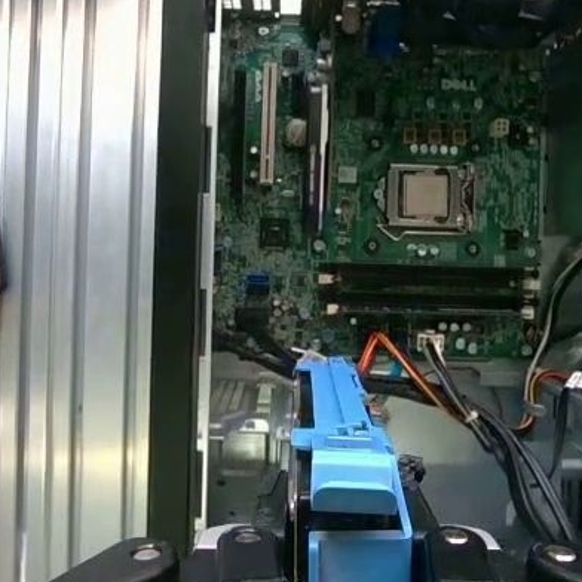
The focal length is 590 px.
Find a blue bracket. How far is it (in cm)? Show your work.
Location: (358, 566)
Edges: (310, 491), (399, 483)
Apparent span = sqrt((399 - 310)**2 + (491 - 483)**2) = 89 px
Physical span ~ 1.9 cm
Depth = focal length * physical span / apparent span = 590 * 1.9 / 89 = 12.6 cm
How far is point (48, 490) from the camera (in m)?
0.438
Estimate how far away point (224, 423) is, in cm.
30.4
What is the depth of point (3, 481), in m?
0.434
